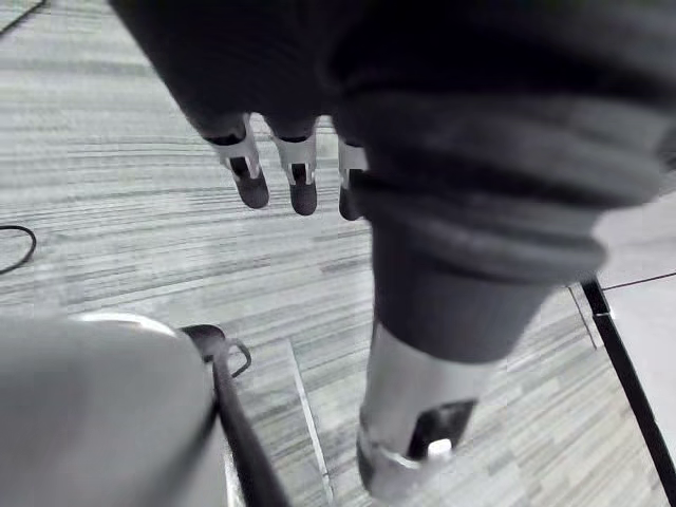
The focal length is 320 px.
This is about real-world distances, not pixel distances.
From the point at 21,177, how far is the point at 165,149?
0.668ft

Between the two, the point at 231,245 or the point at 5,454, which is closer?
the point at 5,454

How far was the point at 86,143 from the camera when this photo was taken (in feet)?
1.72

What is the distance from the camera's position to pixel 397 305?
7.3cm

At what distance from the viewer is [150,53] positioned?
0.08 metres

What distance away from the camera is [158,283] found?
517 mm

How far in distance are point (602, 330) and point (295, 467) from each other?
1.02 metres

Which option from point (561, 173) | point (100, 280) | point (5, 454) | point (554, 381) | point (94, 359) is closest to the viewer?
point (561, 173)

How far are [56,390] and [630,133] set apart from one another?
0.446 feet

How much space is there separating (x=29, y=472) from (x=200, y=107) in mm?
108

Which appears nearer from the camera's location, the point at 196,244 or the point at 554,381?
the point at 196,244

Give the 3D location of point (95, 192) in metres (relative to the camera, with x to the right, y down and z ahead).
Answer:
(-0.399, -0.110, 0.511)

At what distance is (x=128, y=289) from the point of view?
49.7 cm

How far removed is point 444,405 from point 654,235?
1.14m

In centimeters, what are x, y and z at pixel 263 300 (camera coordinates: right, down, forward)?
(-15.4, 7.0, 59.0)

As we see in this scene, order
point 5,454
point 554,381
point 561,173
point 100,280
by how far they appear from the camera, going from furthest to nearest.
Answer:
point 554,381 > point 100,280 > point 5,454 > point 561,173

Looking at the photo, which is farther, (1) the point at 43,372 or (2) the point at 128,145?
(2) the point at 128,145

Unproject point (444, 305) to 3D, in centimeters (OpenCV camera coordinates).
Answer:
(1.9, 0.9, 6.4)

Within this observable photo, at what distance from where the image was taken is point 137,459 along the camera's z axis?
8.7 cm

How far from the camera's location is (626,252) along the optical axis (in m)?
0.94

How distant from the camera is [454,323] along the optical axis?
6.5 centimetres

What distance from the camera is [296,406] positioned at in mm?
570

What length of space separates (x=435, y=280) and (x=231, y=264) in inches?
22.14
